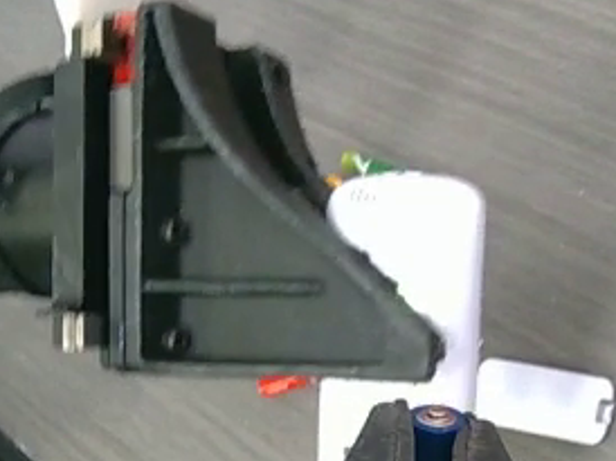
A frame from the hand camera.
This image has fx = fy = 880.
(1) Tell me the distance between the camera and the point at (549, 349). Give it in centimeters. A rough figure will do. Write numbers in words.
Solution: Thirty-five centimetres
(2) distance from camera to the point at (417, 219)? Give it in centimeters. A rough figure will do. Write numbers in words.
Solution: Twenty-three centimetres
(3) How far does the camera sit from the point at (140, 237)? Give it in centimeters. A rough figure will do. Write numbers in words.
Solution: Twenty-four centimetres
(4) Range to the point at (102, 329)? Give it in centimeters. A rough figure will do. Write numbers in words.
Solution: Twenty-four centimetres
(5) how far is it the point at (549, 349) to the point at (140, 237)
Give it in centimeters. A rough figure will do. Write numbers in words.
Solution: Nineteen centimetres
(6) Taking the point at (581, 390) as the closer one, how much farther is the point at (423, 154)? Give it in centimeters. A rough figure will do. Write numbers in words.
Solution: Eight centimetres
